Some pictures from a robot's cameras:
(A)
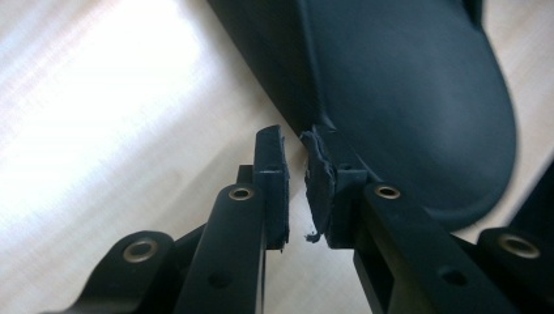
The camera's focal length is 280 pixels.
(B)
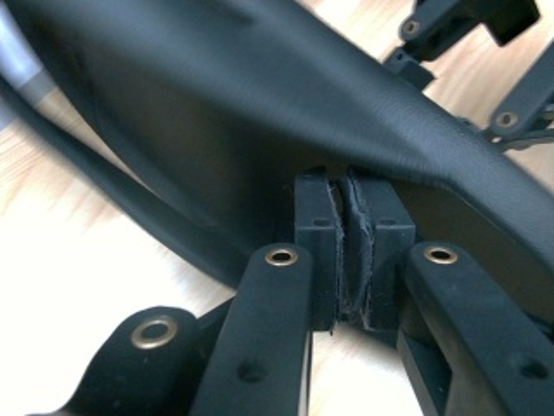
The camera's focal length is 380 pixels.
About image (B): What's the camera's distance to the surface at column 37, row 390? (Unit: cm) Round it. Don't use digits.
fifteen centimetres
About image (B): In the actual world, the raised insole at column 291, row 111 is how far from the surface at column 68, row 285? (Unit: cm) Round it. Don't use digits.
thirteen centimetres
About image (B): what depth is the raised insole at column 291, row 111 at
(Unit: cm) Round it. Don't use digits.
ten centimetres
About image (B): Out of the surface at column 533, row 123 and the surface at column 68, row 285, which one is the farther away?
the surface at column 68, row 285
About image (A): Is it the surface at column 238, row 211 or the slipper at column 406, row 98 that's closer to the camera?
the surface at column 238, row 211
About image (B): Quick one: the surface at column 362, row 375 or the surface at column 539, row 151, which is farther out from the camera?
the surface at column 539, row 151
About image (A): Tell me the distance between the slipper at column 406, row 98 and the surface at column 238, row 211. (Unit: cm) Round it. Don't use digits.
ten centimetres
